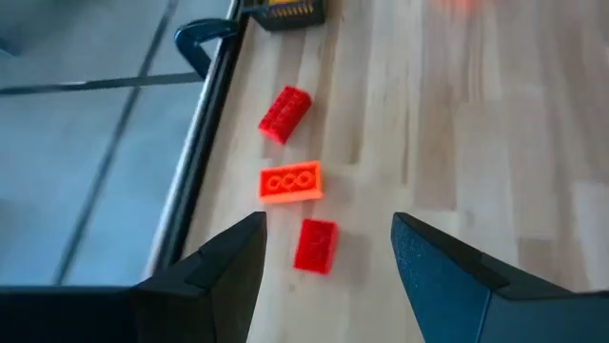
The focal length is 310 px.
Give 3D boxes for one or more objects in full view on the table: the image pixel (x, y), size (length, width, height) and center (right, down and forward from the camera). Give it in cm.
1. red toy brick: [292, 103], [6.4, 3.5, 2.3], [-2.1, -6.3, 35.6] cm

